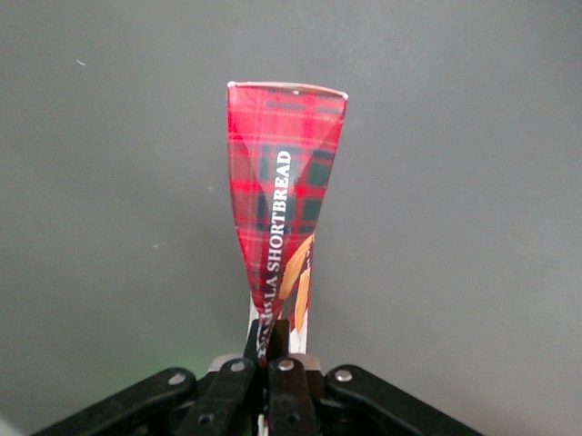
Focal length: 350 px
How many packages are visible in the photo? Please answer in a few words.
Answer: One package
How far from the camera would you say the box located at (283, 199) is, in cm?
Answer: The camera is 11.4 centimetres from the box located at (283, 199).
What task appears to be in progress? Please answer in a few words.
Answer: Gripping a shortbread package
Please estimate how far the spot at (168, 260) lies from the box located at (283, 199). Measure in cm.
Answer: Around 42.0 centimetres.
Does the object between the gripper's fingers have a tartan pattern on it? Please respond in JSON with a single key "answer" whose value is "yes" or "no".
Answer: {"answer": "yes"}
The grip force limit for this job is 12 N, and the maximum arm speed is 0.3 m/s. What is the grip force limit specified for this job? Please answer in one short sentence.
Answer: The grip force limit is 12 N.
